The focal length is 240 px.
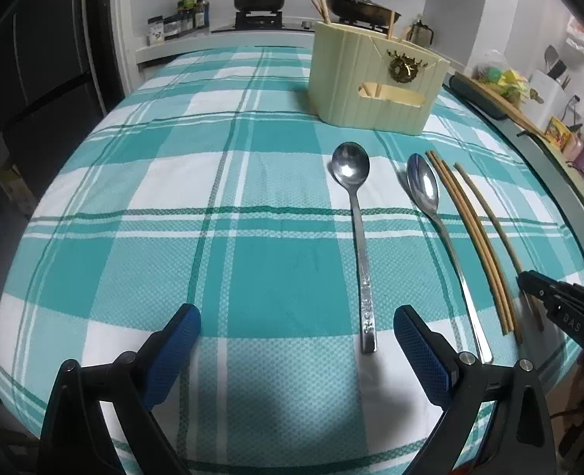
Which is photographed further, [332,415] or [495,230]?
[495,230]

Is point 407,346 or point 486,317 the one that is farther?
point 486,317

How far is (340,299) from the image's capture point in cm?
14.5

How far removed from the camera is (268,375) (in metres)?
0.114

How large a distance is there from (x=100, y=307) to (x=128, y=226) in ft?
0.233

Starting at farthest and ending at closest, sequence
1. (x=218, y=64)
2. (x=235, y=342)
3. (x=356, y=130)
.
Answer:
(x=218, y=64), (x=356, y=130), (x=235, y=342)

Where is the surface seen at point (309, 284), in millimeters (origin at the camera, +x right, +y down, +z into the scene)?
(11, 30, 150)

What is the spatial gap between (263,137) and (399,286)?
0.200 metres

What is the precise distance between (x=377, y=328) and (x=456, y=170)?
24.5 cm

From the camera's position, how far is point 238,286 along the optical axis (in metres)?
0.145

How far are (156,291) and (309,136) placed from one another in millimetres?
218

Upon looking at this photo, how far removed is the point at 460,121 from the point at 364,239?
437 millimetres

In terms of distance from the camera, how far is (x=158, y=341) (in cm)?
7.5

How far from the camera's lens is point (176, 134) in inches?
9.65

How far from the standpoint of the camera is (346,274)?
156 mm

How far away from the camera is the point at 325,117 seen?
0.271 m

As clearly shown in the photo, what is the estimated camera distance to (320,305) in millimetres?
142

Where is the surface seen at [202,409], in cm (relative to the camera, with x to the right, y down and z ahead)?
(-4.8, 9.2, 9.8)

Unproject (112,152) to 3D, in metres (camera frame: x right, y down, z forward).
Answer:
(-0.227, -0.108, 0.227)

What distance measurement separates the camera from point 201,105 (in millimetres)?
294

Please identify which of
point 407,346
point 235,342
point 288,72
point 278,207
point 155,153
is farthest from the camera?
point 288,72

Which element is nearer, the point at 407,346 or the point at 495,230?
the point at 407,346

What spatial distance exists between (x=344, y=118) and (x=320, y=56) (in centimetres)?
9.3
